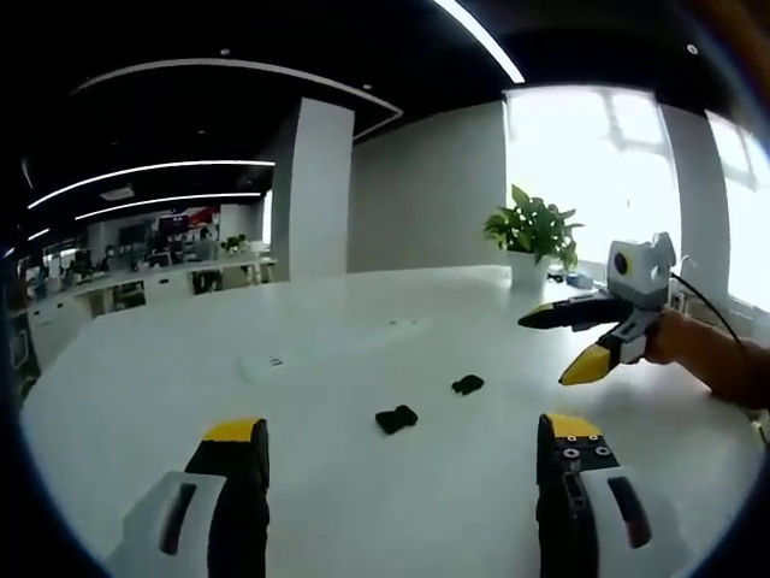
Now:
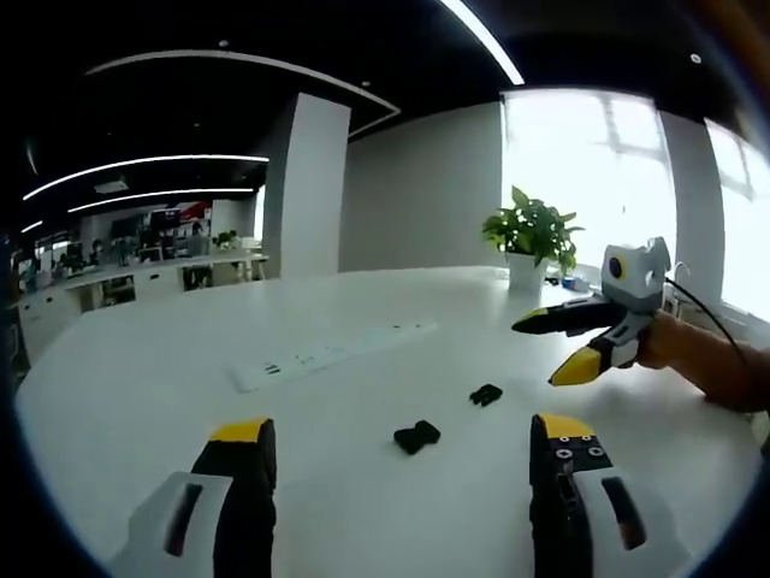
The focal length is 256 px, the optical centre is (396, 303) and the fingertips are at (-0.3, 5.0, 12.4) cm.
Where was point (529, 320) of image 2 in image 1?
[535, 315]
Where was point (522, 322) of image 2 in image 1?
[528, 316]
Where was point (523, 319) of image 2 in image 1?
[530, 314]
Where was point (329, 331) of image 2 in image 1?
[330, 328]
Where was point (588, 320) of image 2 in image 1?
[593, 315]
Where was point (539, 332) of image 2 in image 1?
[545, 327]
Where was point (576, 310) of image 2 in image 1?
[582, 305]
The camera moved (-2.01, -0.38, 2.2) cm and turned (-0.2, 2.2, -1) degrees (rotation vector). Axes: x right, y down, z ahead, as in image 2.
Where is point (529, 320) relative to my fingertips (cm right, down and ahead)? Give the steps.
Same point in image 1: (535, 315)
Lens distortion: too large to triangulate
Depth ~ 27.4 cm
Right of the camera ~ 15.8 cm
Down from the camera ~ 2.0 cm
From the fingertips = (right, down, depth) - fingertips = (15.8, 2.0, 27.4) - (-0.3, 5.0, 12.4) = (16.1, -3.0, 15.0) cm
Between the fingers? no
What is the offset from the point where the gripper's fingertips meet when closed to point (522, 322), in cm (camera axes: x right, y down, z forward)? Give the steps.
Same point in image 1: (528, 316)
Lens distortion: too large to triangulate
Depth ~ 28.1 cm
Right of the camera ~ 15.2 cm
Down from the camera ~ 2.2 cm
From the fingertips = (right, down, depth) - fingertips = (15.2, 2.2, 28.1) - (-0.3, 5.0, 12.4) = (15.5, -2.8, 15.7) cm
Between the fingers? no
